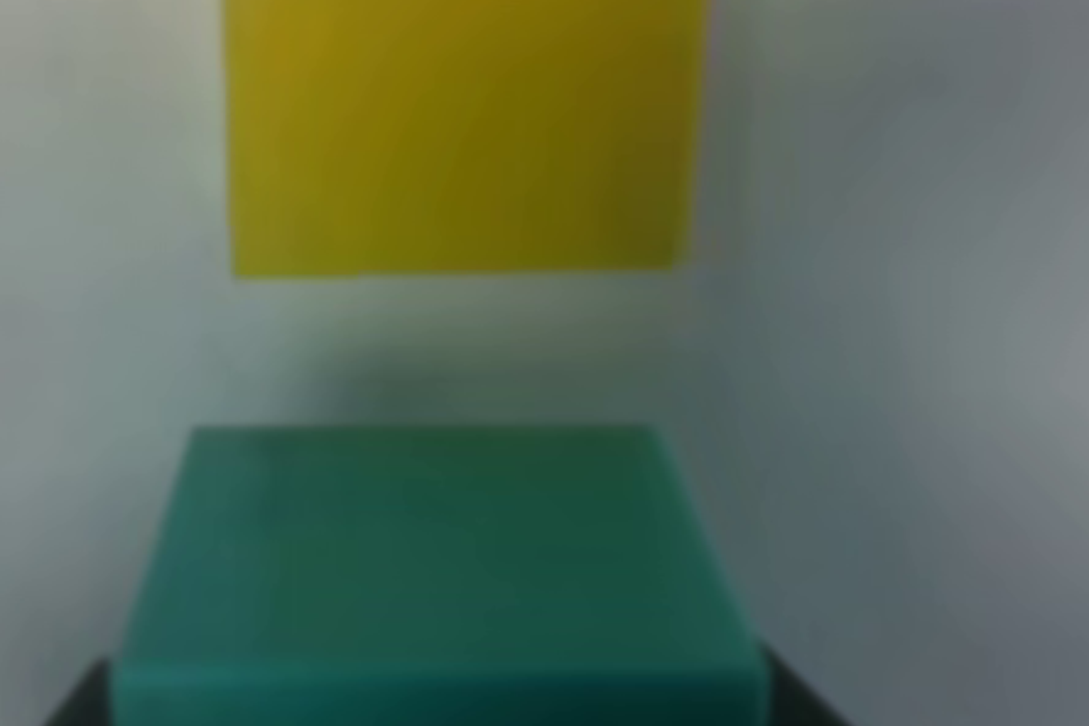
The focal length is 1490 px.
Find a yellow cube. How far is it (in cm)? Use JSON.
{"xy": [467, 28], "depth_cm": 12.2}
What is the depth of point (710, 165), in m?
0.166
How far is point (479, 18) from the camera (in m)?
0.122
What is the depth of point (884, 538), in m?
0.184
